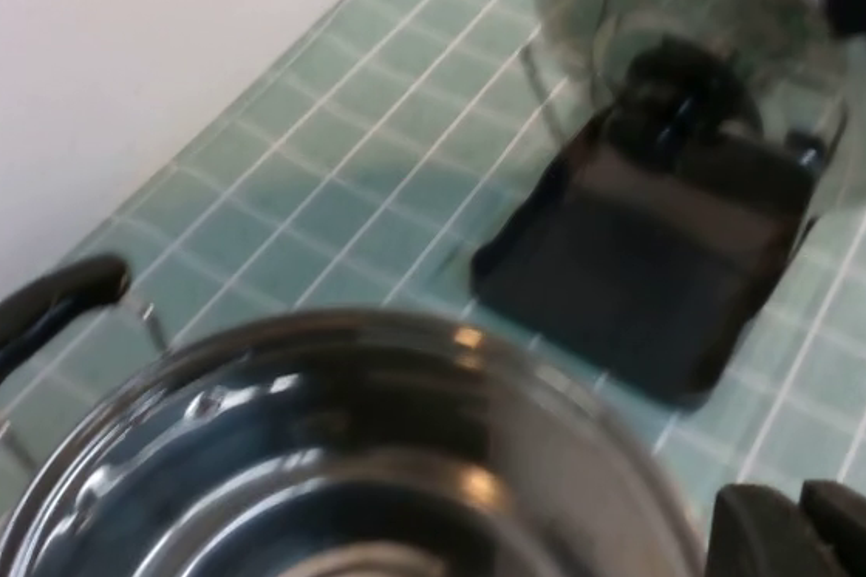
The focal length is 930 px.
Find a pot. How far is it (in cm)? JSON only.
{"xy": [331, 491], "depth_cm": 42.1}
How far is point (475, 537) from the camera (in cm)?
41.0
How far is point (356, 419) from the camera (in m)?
0.405
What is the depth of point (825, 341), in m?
0.506
